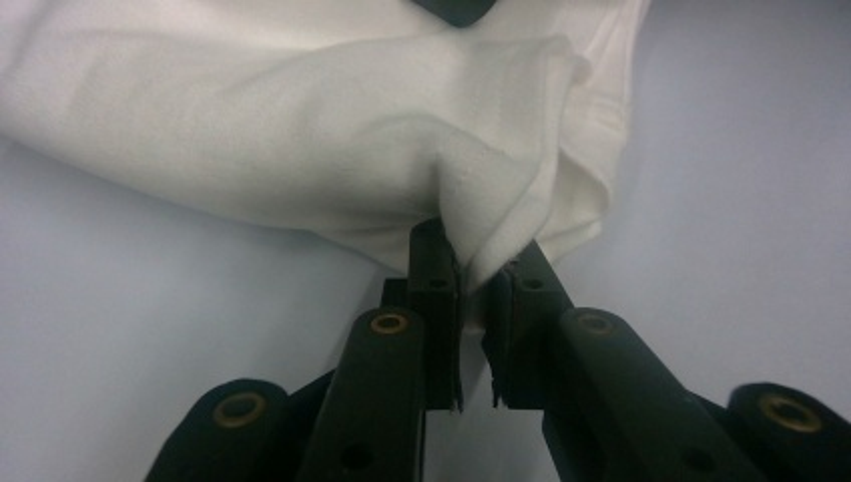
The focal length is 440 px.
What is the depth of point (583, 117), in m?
0.100
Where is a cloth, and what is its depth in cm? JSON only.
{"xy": [342, 119], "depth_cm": 9.5}
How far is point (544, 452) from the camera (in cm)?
10.0
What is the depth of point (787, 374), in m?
0.103
